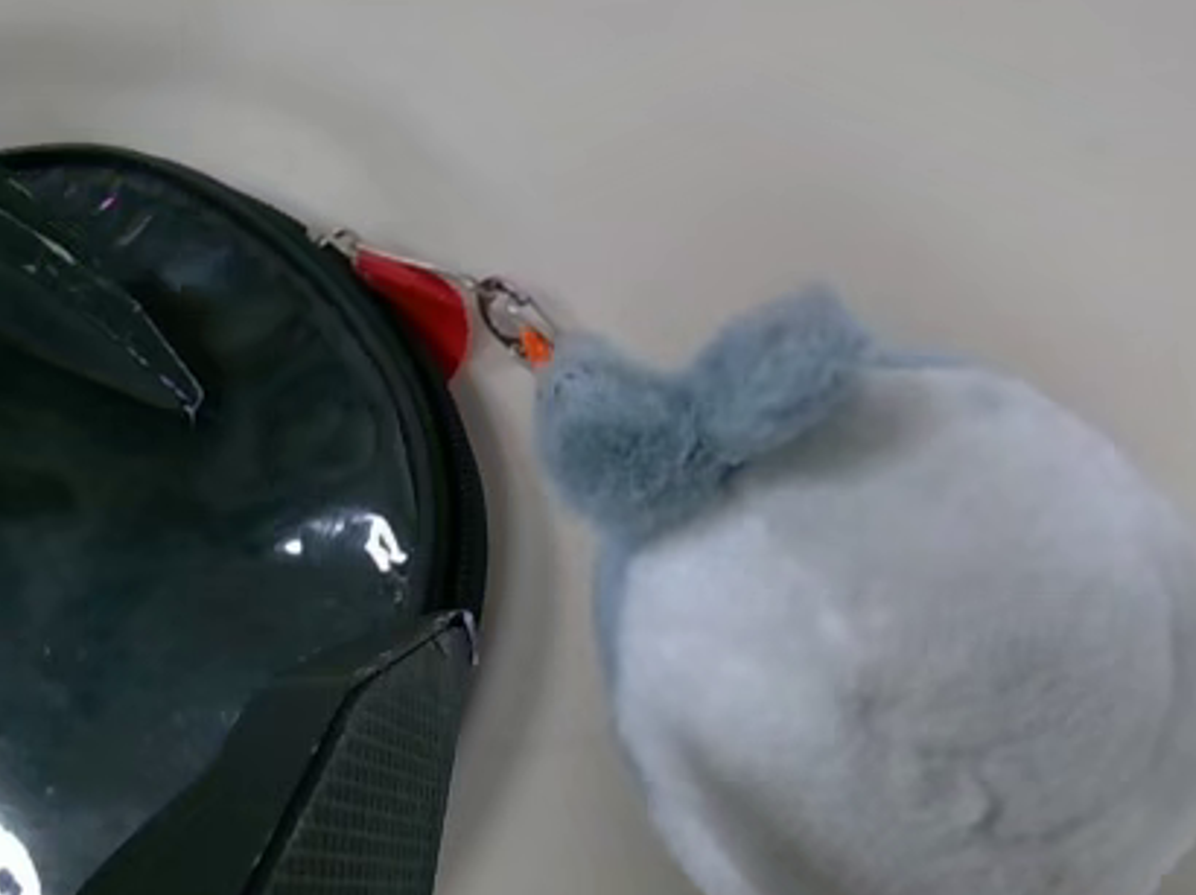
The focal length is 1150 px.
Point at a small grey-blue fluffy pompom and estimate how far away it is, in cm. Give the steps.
Pixel: (783, 374)
Opposite edges: (701, 410), (862, 329)
Size in the image = √((862 − 701)² + (410 − 329)²) = 180 px
Physical size ≈ 2.1 cm
Depth = focal length × physical size / size in the image = 1150 × 2.1 / 180 = 13.4 cm
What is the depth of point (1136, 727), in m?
0.13
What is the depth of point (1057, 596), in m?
0.13
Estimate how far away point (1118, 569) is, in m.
0.13
